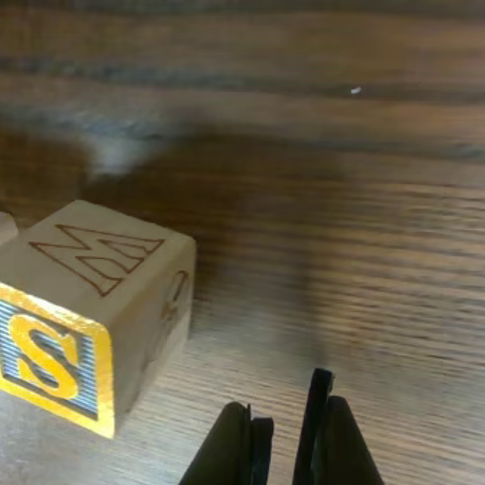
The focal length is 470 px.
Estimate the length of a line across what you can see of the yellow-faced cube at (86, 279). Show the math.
Actual size ≈ 4.1 cm
Edge pixels: (32, 402), (116, 212)
Apparent size = sqrt((116 - 32)^2 + (402 - 212)^2) = 208 px
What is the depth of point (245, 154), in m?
0.08
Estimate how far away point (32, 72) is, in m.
0.09
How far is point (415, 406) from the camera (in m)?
0.10
